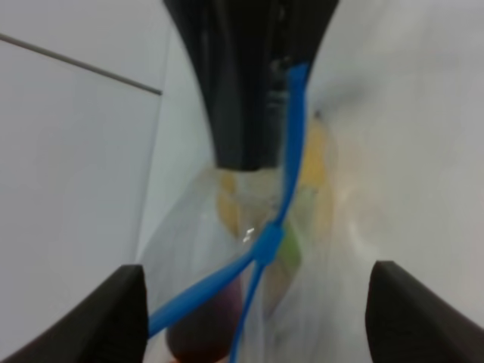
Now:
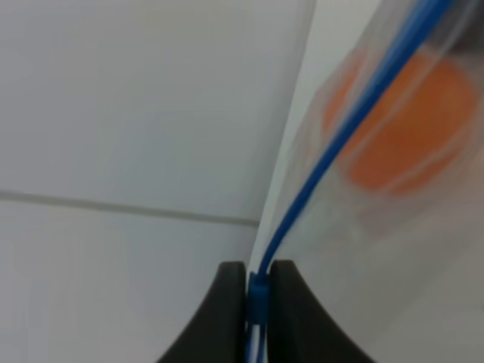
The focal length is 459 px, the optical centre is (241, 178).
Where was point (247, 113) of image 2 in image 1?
out of view
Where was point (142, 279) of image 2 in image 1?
out of view
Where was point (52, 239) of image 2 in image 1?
out of view
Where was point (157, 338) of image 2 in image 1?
out of view
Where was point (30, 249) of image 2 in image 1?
out of view
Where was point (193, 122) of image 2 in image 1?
out of view
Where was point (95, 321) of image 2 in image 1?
out of view
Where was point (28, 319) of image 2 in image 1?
out of view
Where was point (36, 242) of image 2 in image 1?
out of view
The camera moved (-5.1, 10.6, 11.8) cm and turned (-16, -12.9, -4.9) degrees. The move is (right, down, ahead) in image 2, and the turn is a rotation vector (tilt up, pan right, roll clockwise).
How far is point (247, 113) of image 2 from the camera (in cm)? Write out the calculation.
In image 1: out of view, so can't triangulate
Depth by eye ≈ 36.5 cm
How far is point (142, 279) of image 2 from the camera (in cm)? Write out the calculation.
In image 1: out of view, so can't triangulate
Depth by eye ≈ 35.7 cm
